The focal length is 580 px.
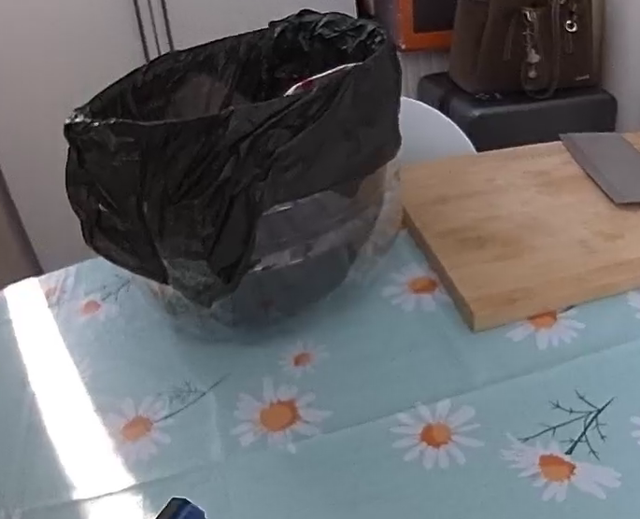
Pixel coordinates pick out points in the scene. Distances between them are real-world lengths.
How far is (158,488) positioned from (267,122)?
0.755 ft

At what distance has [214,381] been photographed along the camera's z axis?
406 mm

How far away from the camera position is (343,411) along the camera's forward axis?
362 mm

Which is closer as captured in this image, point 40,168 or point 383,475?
point 383,475

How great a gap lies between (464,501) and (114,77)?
53.26 inches

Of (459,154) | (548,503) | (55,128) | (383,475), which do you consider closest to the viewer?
(548,503)

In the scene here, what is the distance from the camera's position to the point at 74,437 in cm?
38.3

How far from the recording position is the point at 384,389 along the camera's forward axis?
0.371 m

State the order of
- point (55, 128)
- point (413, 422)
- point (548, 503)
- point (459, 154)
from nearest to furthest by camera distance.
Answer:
point (548, 503) < point (413, 422) < point (459, 154) < point (55, 128)

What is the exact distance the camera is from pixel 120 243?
1.230 feet

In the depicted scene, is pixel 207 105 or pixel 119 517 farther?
pixel 207 105

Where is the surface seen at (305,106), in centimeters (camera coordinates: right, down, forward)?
(-1.1, -8.8, 32.4)

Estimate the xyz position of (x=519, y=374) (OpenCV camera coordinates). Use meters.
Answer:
(0.132, 0.076, 0.360)

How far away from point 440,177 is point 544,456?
33.0 cm

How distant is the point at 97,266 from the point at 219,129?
0.321 meters

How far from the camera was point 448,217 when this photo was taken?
50.6cm

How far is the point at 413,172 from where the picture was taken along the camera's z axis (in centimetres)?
58.2

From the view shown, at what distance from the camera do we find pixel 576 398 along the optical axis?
13.15 inches

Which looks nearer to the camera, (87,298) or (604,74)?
(87,298)

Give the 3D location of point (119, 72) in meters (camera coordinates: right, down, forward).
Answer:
(-0.516, -0.476, 1.337)

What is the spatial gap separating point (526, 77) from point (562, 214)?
65.8 cm

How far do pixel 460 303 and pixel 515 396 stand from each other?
0.302 ft

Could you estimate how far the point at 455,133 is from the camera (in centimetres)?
64.3
